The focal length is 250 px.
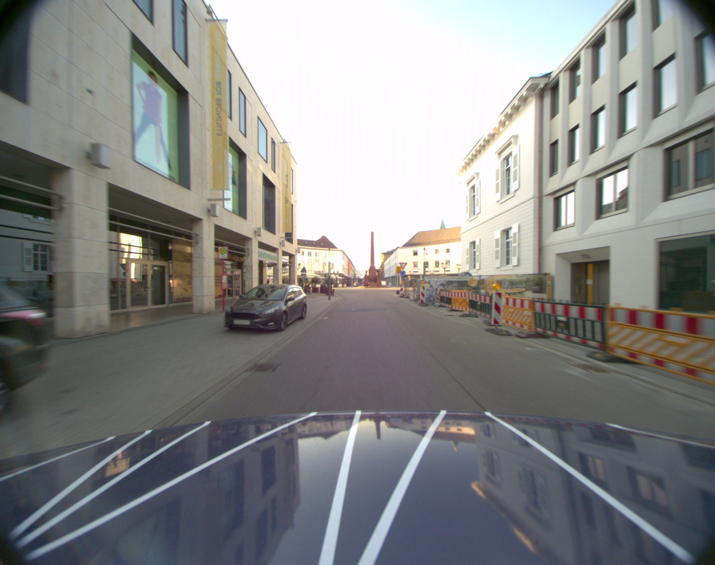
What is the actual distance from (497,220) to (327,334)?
17297 millimetres

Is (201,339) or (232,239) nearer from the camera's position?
(201,339)

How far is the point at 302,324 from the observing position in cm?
1027

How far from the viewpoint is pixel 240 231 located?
47.8 ft

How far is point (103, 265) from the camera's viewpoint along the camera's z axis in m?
6.96

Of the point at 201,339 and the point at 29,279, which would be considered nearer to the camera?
the point at 201,339

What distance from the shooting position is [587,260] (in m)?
12.3

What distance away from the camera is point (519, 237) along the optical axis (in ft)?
53.8

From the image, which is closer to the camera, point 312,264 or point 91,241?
point 91,241

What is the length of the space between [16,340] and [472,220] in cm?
2620

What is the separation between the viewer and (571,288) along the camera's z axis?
13573mm

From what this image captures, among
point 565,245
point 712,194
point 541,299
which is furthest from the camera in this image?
point 541,299

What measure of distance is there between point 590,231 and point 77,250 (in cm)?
1899

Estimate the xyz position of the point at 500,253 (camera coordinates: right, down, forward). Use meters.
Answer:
(10.49, -2.37, 18.64)

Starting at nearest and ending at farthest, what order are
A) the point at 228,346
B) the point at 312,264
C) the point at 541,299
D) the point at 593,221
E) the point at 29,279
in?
the point at 228,346
the point at 593,221
the point at 541,299
the point at 29,279
the point at 312,264

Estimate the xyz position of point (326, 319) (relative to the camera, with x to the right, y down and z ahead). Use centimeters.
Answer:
(-149, 160, 1164)

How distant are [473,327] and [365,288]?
34.4 metres

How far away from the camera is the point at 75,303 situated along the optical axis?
20.7ft

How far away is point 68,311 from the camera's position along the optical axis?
6.22 metres

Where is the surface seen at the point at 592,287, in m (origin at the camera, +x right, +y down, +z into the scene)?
(12.46, 0.10, 13.37)

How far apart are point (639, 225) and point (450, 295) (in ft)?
25.1

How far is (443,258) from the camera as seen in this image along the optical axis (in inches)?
2714

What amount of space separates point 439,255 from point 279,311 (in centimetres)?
6725
